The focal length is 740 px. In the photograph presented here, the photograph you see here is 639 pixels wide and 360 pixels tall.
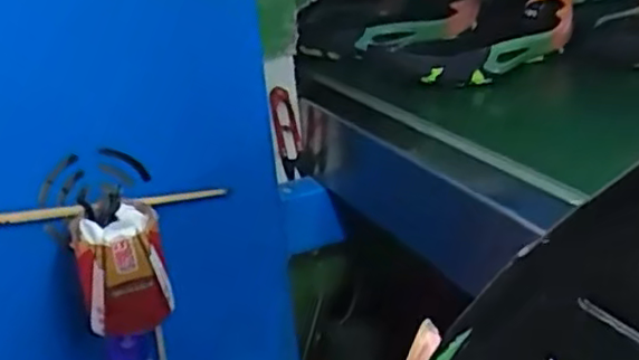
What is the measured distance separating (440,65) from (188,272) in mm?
291

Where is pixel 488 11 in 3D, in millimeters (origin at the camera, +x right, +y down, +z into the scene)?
(199, -198, 867)

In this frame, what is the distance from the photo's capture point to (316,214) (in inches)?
27.21

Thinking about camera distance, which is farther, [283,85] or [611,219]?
[283,85]

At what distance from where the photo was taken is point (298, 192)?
690mm

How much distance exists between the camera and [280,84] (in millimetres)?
676

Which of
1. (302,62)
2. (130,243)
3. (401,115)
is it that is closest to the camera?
(130,243)

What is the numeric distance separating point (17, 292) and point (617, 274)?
21.04 inches

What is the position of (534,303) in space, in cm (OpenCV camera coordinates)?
(5.7, 3.2, 19.4)

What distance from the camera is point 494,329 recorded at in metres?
0.197

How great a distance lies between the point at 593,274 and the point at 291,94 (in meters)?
0.507

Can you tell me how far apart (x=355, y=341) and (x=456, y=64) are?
0.352 metres

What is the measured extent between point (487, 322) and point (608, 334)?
0.030m

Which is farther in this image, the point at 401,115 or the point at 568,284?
the point at 401,115

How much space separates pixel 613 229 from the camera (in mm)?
186

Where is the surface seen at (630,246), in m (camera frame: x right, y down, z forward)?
(0.078, 0.017, 0.185)

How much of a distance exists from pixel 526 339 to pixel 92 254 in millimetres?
422

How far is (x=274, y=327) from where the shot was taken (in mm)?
709

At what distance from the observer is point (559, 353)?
0.192m

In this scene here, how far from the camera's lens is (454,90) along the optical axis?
685 mm

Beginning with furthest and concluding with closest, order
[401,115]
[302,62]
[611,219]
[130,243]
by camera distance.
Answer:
[302,62] > [401,115] > [130,243] > [611,219]

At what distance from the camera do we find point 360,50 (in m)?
0.797

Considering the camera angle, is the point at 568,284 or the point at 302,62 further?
the point at 302,62
